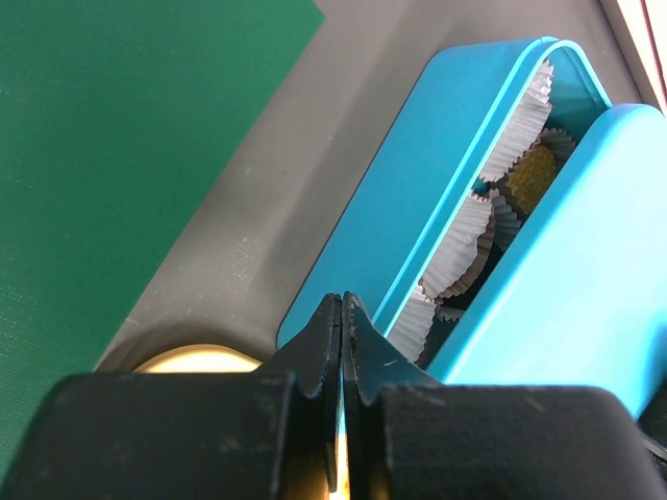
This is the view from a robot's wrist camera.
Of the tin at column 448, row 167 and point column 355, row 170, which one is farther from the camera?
point column 355, row 170

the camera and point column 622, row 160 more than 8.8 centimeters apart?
yes

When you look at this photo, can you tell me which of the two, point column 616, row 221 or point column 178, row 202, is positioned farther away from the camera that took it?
point column 616, row 221

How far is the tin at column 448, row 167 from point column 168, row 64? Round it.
10 centimeters

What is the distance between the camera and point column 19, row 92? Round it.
11 centimeters

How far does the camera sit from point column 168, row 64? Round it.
13 centimeters

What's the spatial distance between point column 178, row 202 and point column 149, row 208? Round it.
1 centimeter

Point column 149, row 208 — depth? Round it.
13 centimeters

